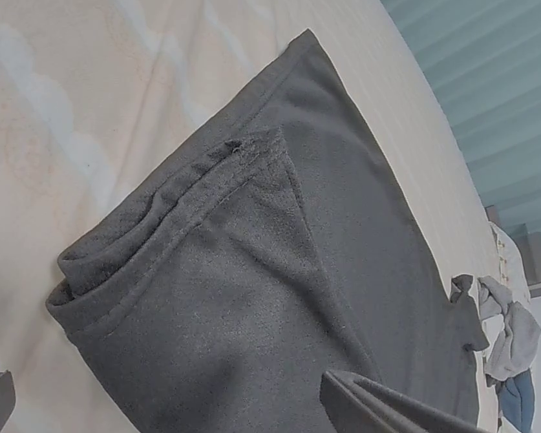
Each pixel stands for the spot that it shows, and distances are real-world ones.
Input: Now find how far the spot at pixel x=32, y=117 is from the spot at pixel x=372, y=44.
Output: Just about 25.5 inches.
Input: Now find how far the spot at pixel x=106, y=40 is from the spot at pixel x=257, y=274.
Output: Just about 5.2 inches.
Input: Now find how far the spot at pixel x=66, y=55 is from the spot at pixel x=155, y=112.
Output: Just about 1.9 inches.
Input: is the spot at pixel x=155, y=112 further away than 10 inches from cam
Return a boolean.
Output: False
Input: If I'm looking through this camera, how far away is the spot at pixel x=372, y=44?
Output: Roughly 23.9 inches from the viewpoint.
